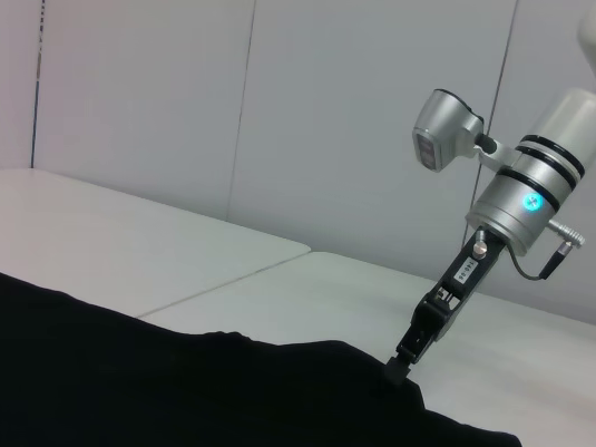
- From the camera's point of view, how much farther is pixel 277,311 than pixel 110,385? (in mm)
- Roughly 212 mm.
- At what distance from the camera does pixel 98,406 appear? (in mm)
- Somewhere near 465 mm.
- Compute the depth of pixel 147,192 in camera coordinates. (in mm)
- Approximately 1101 mm.
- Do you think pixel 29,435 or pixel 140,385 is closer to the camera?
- Pixel 29,435 is closer.
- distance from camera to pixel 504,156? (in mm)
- Its depth is about 519 mm.
